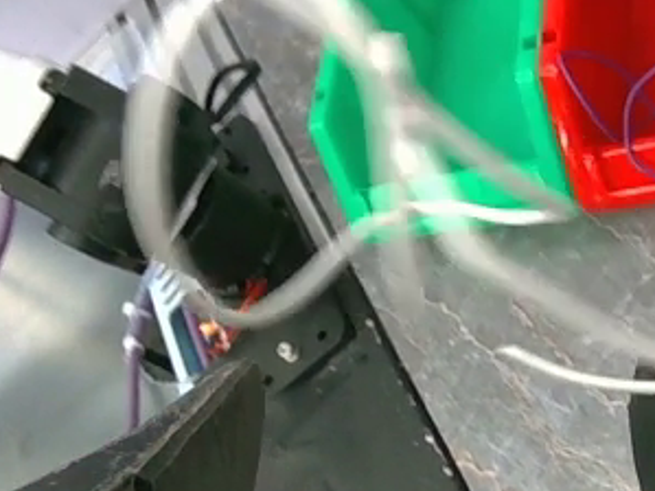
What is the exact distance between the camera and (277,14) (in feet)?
1.994

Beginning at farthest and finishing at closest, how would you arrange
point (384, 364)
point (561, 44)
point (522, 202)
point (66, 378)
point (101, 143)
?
point (66, 378) → point (384, 364) → point (101, 143) → point (522, 202) → point (561, 44)

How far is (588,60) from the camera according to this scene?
0.358 metres

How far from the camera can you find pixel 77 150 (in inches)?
16.03

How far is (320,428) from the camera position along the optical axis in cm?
43.9

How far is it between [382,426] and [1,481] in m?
0.301

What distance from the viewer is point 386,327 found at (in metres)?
0.441

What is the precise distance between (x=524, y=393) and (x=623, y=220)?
0.299 feet

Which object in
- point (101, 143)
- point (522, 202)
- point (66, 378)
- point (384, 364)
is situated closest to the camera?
point (522, 202)

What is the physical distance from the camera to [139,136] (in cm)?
40.8

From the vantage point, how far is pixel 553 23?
1.130 feet

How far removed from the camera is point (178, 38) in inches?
25.72

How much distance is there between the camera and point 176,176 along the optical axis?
16.63 inches

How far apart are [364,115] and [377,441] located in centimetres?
16.2

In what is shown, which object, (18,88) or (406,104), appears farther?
(406,104)

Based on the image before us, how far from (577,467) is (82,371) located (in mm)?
351

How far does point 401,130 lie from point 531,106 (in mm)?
98

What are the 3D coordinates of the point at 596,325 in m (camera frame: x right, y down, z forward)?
(0.119, 0.035, 0.366)

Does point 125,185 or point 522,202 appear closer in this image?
point 522,202

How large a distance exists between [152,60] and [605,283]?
1.398 ft

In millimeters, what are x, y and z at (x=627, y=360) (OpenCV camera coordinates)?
(129, 49, 352)

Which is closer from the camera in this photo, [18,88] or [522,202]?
[522,202]

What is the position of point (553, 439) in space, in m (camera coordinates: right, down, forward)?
(0.098, 0.084, 0.359)
